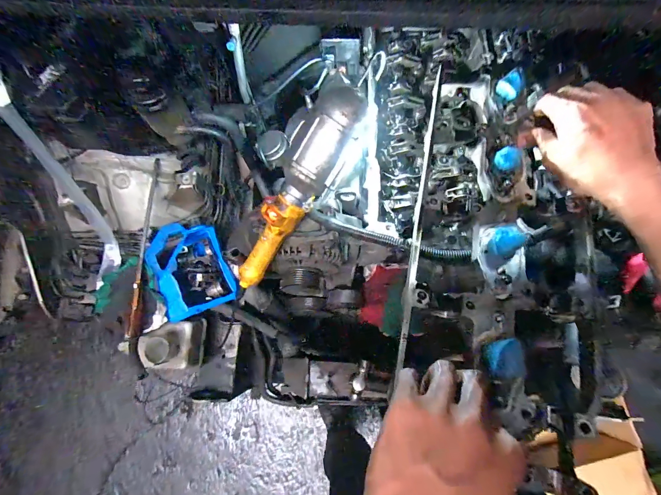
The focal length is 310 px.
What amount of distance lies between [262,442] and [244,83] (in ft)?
4.146

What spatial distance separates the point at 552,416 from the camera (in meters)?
0.261

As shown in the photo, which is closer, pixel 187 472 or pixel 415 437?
pixel 415 437

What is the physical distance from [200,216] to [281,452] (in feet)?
3.284

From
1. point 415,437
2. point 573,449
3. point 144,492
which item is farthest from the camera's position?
point 144,492

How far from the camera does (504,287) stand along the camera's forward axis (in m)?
0.296

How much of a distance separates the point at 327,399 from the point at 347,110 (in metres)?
0.776

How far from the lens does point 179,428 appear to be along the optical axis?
1255mm

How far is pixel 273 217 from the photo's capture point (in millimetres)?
414

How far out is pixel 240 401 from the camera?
1260mm

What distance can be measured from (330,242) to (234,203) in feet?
1.691

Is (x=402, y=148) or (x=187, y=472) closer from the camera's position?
(x=402, y=148)

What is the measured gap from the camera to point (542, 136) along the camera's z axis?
34.5cm

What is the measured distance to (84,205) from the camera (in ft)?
2.196

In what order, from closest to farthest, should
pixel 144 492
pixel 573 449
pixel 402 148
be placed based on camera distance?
pixel 573 449 → pixel 402 148 → pixel 144 492

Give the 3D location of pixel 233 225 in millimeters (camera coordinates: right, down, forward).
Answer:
(-271, -61, 864)

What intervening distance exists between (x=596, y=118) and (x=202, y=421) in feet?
4.835

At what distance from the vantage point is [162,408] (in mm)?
1257

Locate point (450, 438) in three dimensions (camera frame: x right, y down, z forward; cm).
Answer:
(7.2, 11.4, 18.5)

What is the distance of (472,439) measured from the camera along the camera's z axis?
184 millimetres

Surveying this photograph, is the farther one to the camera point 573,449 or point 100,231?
point 100,231

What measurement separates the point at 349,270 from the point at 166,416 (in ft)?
3.755

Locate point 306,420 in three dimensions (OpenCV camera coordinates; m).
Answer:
(-0.097, 0.709, 1.265)
